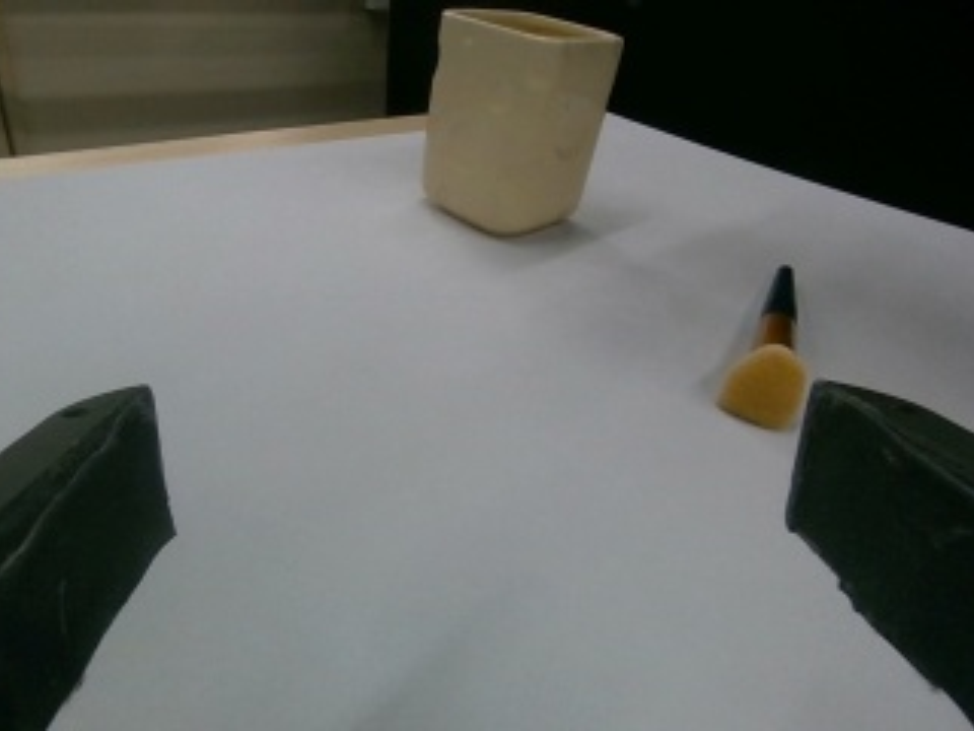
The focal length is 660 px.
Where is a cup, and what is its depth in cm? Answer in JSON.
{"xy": [525, 74], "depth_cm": 33.1}
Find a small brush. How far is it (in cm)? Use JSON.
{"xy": [762, 394], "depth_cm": 26.2}
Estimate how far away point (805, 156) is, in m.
0.792
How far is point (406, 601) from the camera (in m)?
0.178
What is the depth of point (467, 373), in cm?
27.0
